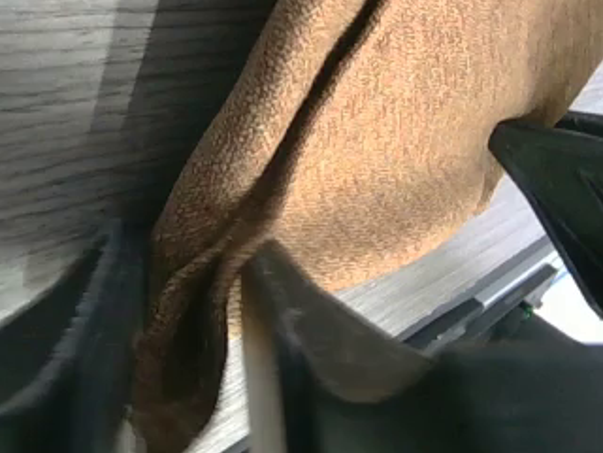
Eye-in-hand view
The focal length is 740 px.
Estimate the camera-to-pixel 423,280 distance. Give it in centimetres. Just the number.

36.5

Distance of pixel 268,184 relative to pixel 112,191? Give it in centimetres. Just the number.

3.2

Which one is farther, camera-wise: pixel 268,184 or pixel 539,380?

pixel 268,184

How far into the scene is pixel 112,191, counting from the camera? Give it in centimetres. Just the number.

13.9

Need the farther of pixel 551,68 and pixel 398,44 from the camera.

pixel 551,68

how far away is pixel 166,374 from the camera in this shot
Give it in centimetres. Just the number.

15.2

